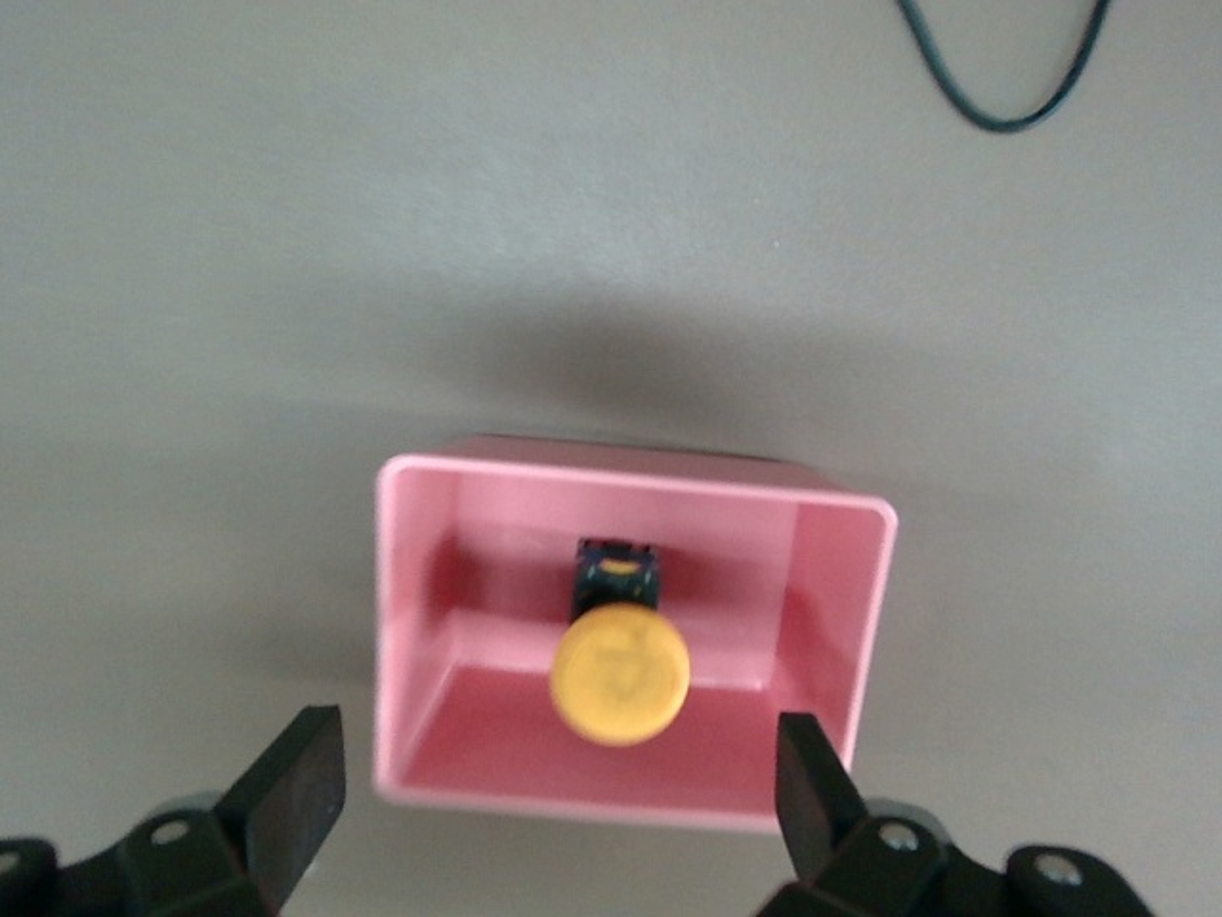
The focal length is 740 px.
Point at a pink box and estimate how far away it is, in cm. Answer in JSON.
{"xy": [774, 558], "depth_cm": 28.1}
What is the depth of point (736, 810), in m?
0.234
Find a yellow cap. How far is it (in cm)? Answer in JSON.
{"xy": [621, 667], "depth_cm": 20.4}
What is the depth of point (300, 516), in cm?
27.8
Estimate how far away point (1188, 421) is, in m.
0.273
